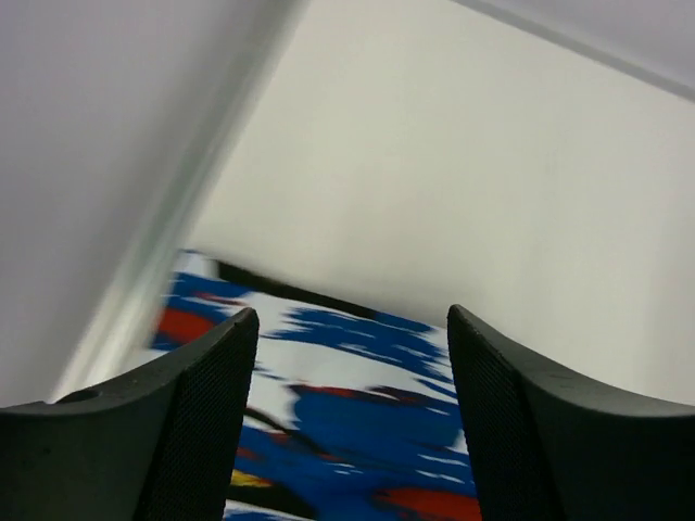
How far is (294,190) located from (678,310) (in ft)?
1.387

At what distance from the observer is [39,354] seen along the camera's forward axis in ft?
1.107

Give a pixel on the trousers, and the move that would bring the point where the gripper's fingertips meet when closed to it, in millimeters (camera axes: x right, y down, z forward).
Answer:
[348, 423], offset (-3, 122, 221)

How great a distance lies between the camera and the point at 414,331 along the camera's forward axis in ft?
1.306

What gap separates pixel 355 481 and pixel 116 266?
0.284 m

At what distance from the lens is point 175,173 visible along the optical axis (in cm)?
41.2

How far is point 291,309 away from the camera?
39.4 cm

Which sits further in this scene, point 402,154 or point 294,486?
point 402,154

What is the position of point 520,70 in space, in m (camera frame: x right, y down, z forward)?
(0.195, -0.225, 0.493)

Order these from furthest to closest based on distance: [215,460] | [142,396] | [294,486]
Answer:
1. [294,486]
2. [215,460]
3. [142,396]

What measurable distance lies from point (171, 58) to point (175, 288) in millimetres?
222

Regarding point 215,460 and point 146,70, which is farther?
point 146,70

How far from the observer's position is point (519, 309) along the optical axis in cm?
42.6

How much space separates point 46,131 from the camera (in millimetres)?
373

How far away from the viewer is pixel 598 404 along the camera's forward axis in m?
0.065

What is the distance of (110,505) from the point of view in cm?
6.4

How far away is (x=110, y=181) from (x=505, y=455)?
39.4 cm

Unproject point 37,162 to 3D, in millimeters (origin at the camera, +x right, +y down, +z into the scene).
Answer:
(-274, -87, 366)
